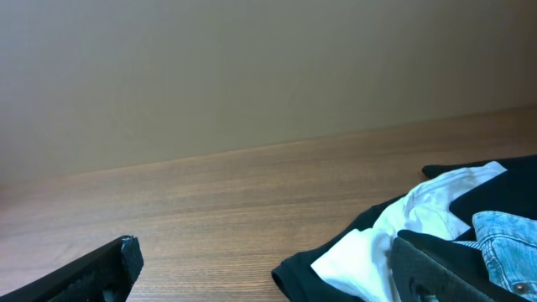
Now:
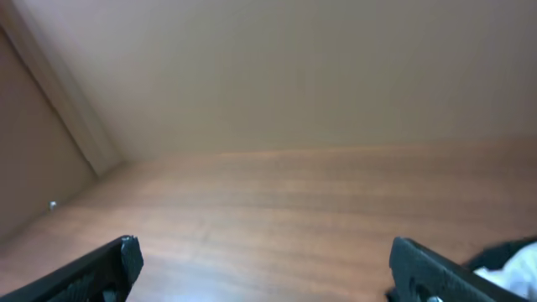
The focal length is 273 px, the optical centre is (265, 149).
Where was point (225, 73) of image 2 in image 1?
[107, 74]
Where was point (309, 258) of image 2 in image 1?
[196, 258]
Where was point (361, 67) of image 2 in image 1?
[248, 67]
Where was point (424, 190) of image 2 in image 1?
[311, 177]
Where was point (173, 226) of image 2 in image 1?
[29, 256]
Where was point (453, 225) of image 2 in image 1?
[335, 202]
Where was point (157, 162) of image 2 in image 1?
[23, 187]
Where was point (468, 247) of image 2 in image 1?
[347, 218]
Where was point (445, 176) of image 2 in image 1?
[328, 164]
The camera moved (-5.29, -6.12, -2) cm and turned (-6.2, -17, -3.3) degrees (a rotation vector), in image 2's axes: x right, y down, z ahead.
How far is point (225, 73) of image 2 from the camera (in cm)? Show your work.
Same point in image 1: (107, 74)
Lens distortion: small
Without the rotation = (107, 74) rotated by (6.2, 17, 3.3) degrees = (203, 45)
Disparity in y = 45 - 73 = -28 px
Pixels from centre = 45 - 149 = -104 px
Depth = (focal length × move down - pixels from centre × move ahead) / disparity = (273 × (-6.12) - (-104) × (-2)) / (-28) = (-1670.76 - 208) / (-28) = -1878.76 / (-28) = 67.1 cm
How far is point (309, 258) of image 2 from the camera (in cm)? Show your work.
Same point in image 1: (196, 258)
Lens distortion: small
Without the rotation = (196, 258) rotated by (6.2, 17, 3.3) degrees = (274, 221)
Disparity in y = 221 - 258 = -37 px
Pixels from centre = 221 - 149 = 72 px
Depth = (focal length × move down - pixels from centre × move ahead) / disparity = (273 × (-6.12) - 72 × (-2)) / (-37) = (-1670.76 - (-144)) / (-37) = -1526.76 / (-37) = 41.3 cm
